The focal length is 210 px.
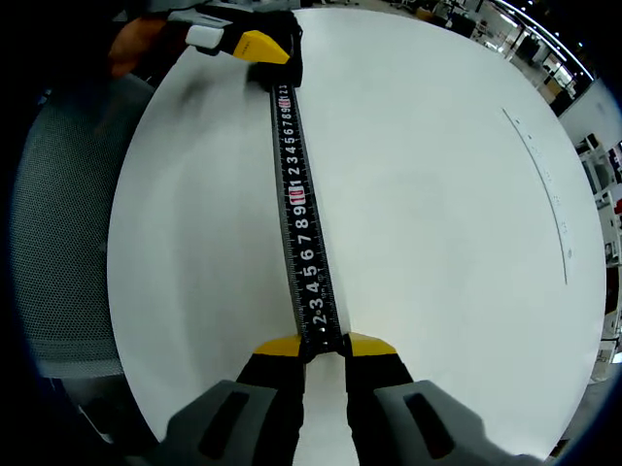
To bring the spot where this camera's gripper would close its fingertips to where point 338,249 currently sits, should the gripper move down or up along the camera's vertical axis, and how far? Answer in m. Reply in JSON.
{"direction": "up", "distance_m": 0.054}

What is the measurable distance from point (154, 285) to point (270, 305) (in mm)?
109

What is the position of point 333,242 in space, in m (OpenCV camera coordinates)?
(0.011, 0.002, 0.140)

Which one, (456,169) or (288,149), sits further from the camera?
(456,169)

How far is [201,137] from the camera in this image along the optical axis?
16.3cm

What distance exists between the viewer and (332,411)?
0.113 meters

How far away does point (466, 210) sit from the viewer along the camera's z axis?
146 millimetres

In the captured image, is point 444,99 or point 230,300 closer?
point 230,300

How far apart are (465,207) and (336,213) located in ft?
0.381

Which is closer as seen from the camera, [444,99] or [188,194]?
[188,194]

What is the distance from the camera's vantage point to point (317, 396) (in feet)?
0.380

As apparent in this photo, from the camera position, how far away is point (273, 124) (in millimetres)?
138

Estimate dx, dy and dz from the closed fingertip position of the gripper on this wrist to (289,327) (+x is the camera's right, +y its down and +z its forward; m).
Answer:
(-0.023, -0.003, 0.002)

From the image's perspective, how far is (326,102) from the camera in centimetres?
17.0

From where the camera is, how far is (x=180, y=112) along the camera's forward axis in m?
0.176

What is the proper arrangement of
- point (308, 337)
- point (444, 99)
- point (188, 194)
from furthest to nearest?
1. point (444, 99)
2. point (188, 194)
3. point (308, 337)

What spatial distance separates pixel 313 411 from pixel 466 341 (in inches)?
5.22

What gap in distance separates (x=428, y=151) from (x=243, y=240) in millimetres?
175

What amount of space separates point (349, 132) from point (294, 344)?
0.539 ft

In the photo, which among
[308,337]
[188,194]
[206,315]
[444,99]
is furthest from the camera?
[444,99]

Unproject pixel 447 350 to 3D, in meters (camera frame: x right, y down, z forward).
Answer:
(0.102, 0.088, 0.121)

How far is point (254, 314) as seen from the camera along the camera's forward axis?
0.424ft

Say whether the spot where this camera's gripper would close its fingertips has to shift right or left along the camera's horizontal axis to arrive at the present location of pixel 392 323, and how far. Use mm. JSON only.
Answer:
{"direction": "right", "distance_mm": 47}

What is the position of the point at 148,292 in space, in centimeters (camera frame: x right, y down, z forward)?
(-14.9, 4.7, 13.1)

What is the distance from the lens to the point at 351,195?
147 millimetres

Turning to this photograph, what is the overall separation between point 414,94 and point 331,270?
219mm

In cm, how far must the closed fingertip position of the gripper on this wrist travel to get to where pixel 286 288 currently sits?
3.9
